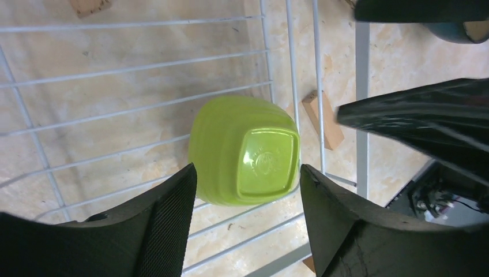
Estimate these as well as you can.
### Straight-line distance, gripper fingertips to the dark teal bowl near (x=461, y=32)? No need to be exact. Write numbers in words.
Thirty-five centimetres

